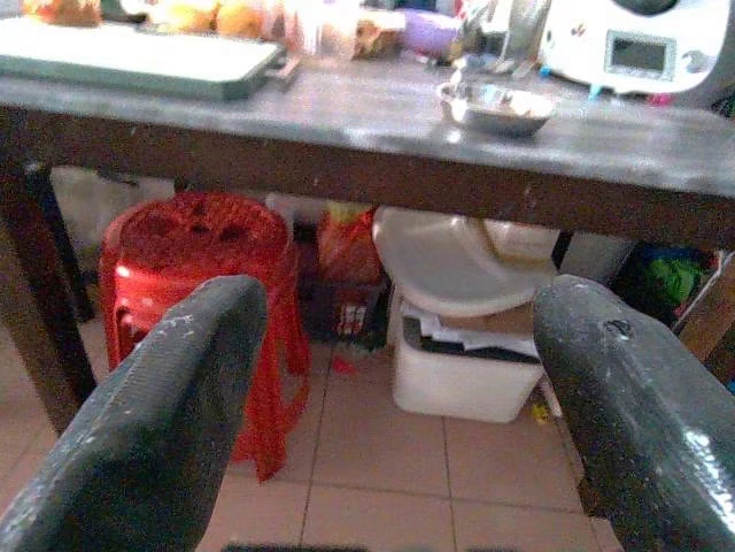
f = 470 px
I'm trying to figure out if point (x=393, y=70) or point (x=431, y=163) is closer to the camera. Which?
(A) point (x=431, y=163)
(B) point (x=393, y=70)
A
How far into the scene is point (x=35, y=328), counting from the camera?
(A) 76 inches
(B) 15 inches
(C) 45 inches
(D) 26 inches
D
Report the depth difference of point (x=284, y=36) with respect to point (x=604, y=338).
(A) 52 inches
(B) 26 inches
(C) 18 inches
(D) 37 inches
B
Estimate depth: point (x=474, y=191).
(A) 20 inches
(B) 5 inches
(C) 2 inches
(D) 10 inches
A
What's the range from the camera to point (x=376, y=214)?
(A) 69 inches
(B) 45 inches
B
Based on this photo, what's the distance between point (x=376, y=214) and point (x=284, y=36)?
(A) 56 inches
(B) 33 inches
(C) 19 inches
C
